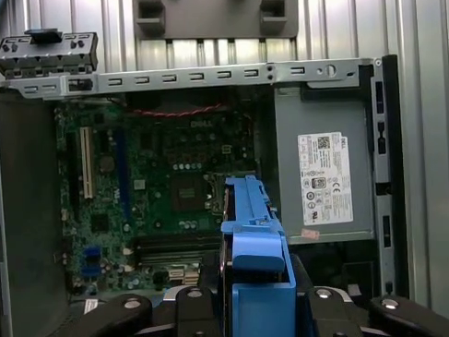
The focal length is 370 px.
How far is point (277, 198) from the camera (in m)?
0.33
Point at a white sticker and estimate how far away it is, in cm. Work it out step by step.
Pixel: (324, 168)
Opposite edges: (322, 134), (328, 223)
Size in the image = √((328 − 322)² + (223 − 134)²) = 89 px
Real size ≈ 7.7 cm
Distance = focal length × real size ÷ size in the image = 370 × 7.7 ÷ 89 = 32.0 cm
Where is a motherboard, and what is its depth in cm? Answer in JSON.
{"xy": [144, 173], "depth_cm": 45.1}
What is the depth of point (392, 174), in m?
0.30
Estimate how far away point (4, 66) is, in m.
0.34
